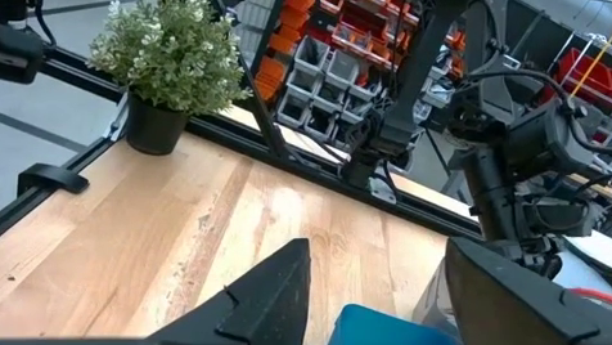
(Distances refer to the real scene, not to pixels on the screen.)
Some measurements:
- Calculate the distance from the point at (458, 13) to the point at (514, 113). Reply in plain English.
- approx 19.7 cm
- Which one is more in the foreground, the point at (121, 211) or the point at (291, 61)? Reply in plain English.
- Closer: the point at (121, 211)
- Work out whether the point at (359, 37) or the point at (211, 317) is the more distant one. Reply in plain English.
- My answer is the point at (359, 37).
- What's the distance to the point at (458, 13) from the camera position? Reply in plain English.
- 58.1 cm or so.
- Depth estimate for the point at (243, 0), please. Reply in plain English.
- I'd estimate 259.6 cm.
